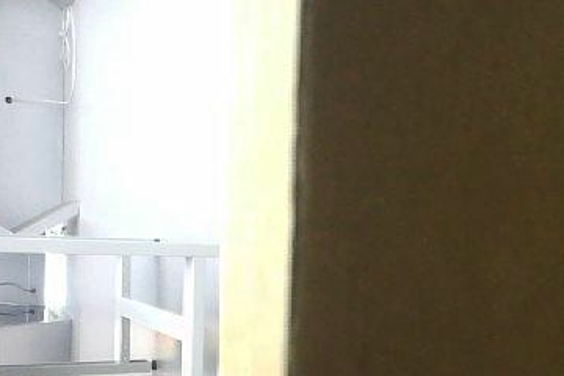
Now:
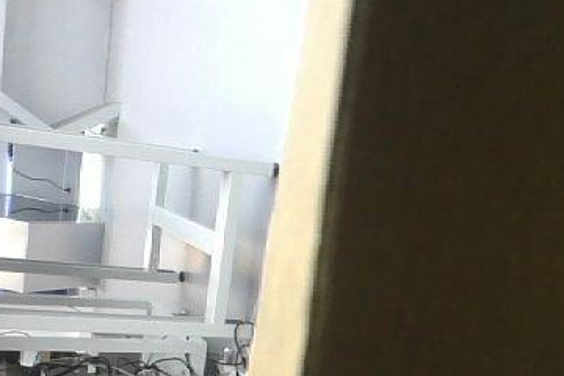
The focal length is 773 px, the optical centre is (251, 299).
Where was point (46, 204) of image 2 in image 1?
[11, 307]
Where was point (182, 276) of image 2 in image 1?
[154, 364]
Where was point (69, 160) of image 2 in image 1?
[32, 262]
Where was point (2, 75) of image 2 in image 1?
out of view
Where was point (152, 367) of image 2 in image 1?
out of view
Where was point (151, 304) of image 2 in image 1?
out of view
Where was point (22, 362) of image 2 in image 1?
out of view
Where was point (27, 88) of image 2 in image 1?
out of view
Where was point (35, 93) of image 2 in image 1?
out of view
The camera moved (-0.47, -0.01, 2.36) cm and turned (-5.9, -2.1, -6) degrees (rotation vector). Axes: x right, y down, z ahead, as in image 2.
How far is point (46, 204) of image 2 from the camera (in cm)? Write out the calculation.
Match in image 1: (11, 307)
Lens distortion: small
With the camera's turn undone = (11, 307) rotated by (5.9, 2.1, 6) degrees = (45, 204)
Disparity in x = 45 - 46 = -1 px, too small to triangulate
Estimated depth ~ 514.9 cm
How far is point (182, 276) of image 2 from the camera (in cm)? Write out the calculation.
Match in image 1: (154, 364)
Lens distortion: small
With the camera's turn undone = (154, 364) rotated by (5.9, 2.1, 6) degrees = (181, 275)
Disparity in x = 181 - 182 = -1 px, too small to triangulate
Estimated depth ~ 351.6 cm
